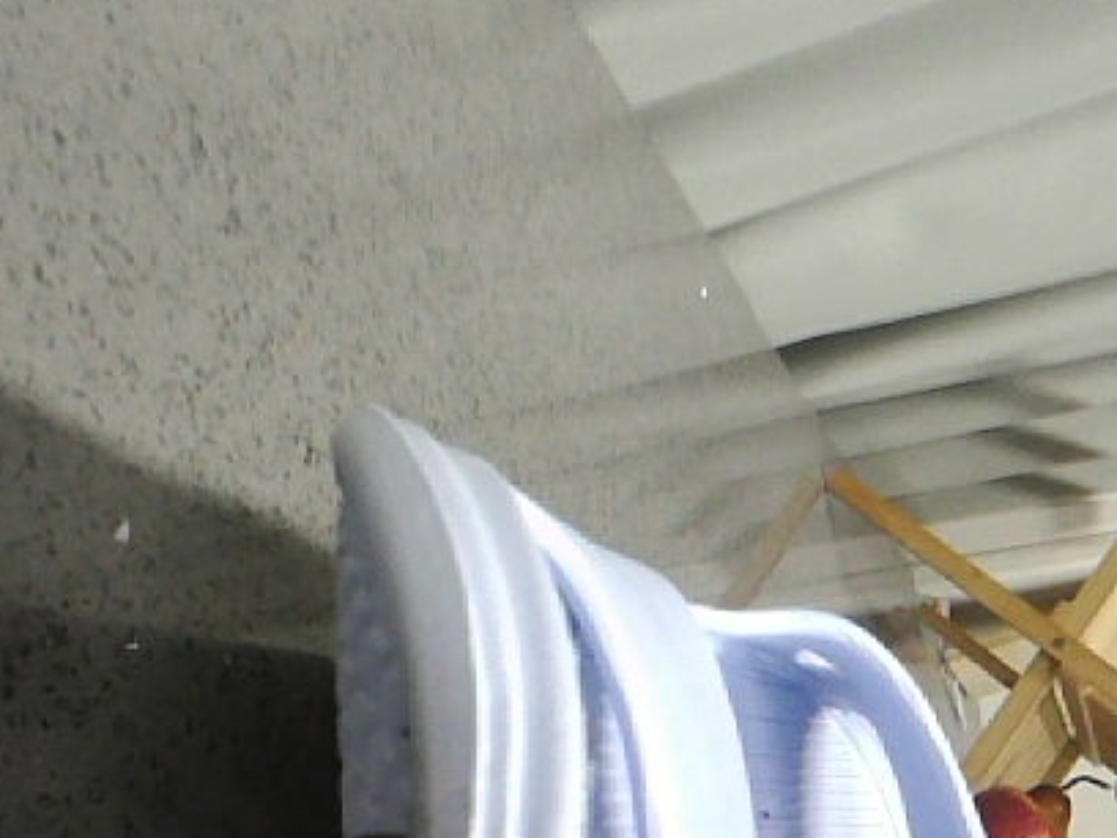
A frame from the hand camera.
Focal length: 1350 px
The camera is 144 mm above the countertop.
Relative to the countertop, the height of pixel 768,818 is 82 mm.
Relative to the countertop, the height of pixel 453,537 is 99 mm.
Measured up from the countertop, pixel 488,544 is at 101 mm.
